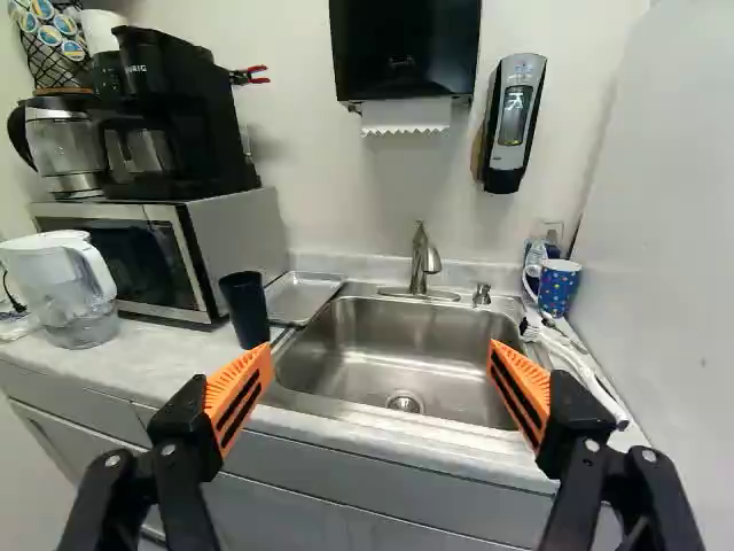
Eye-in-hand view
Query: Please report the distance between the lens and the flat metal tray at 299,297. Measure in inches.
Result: 34.4 in.
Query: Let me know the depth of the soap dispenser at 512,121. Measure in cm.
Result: 64.6 cm.
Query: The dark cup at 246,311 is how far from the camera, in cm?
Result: 59.9 cm.
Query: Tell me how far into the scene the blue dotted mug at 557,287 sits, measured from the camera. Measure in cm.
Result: 69.9 cm.
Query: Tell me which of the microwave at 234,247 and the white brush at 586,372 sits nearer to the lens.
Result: The white brush.
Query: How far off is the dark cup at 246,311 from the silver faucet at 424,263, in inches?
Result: 18.7 in.
